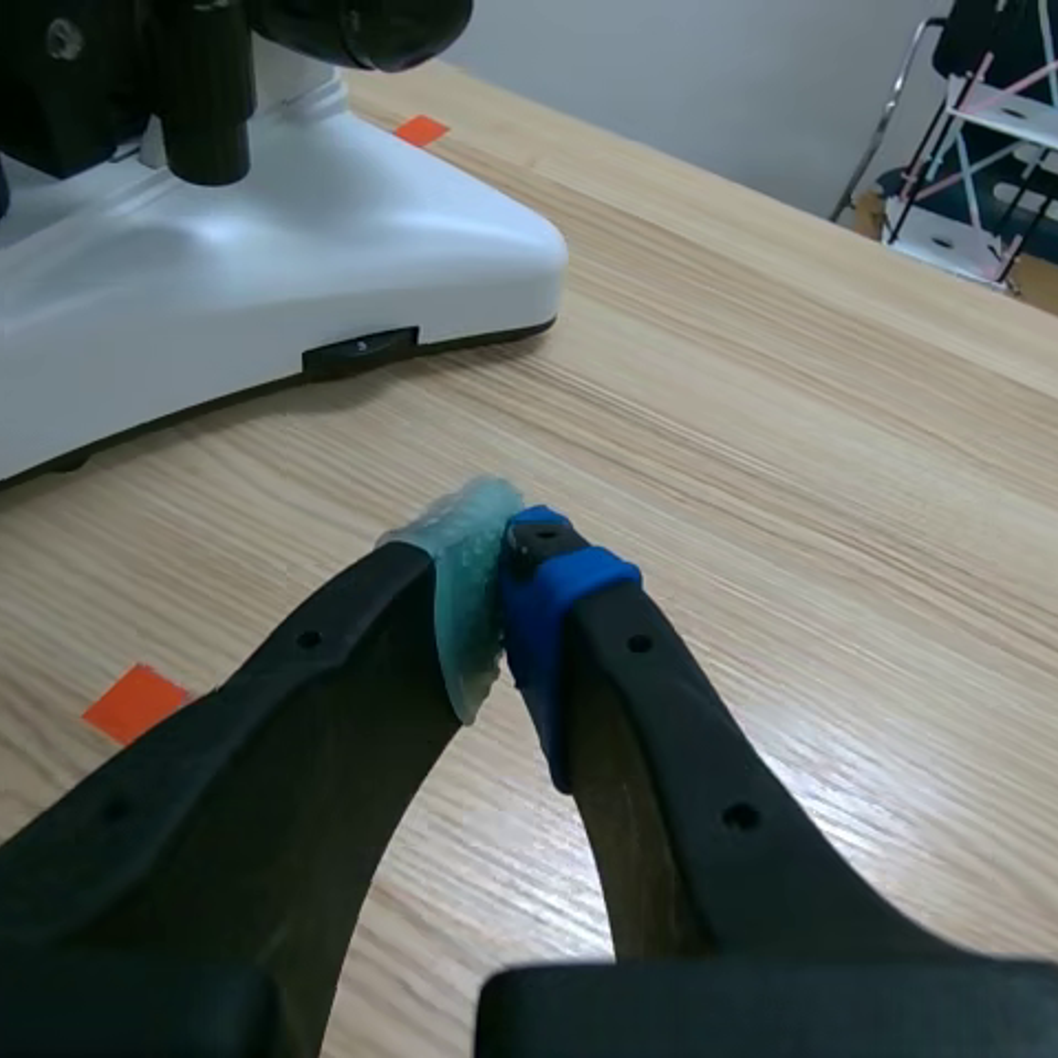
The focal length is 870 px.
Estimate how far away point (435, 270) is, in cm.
29.9
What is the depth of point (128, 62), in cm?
23.9
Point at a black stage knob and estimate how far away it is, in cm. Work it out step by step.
Location: (208, 122)
Edges: (153, 93), (254, 93)
Size in pixels = 254 - 153 = 101 px
Real size ~ 2.5 cm
Depth = focal length * real size / size in pixels = 870 * 2.5 / 101 = 21.5 cm
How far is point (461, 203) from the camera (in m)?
0.312
